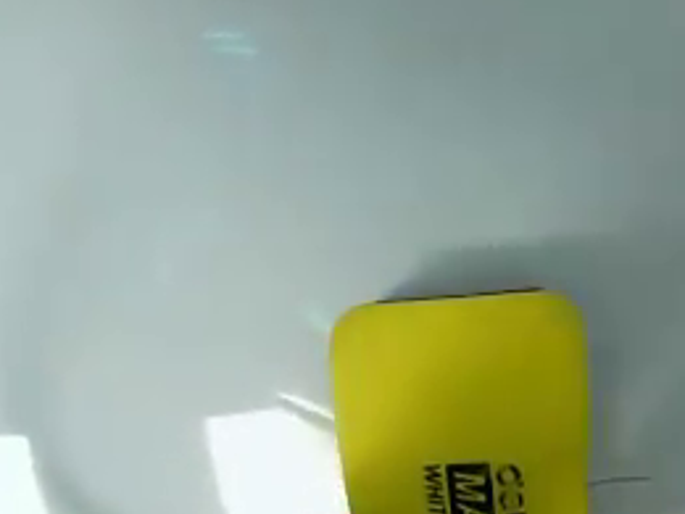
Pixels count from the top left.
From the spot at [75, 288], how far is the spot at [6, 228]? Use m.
approx. 0.044 metres
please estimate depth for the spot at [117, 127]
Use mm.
approx. 160 millimetres
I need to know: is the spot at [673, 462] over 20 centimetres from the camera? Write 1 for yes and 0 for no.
0
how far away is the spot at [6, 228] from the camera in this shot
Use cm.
approx. 17.3 centimetres
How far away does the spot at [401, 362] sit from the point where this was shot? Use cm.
approx. 9.4 centimetres
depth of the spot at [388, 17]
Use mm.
approx. 137 millimetres
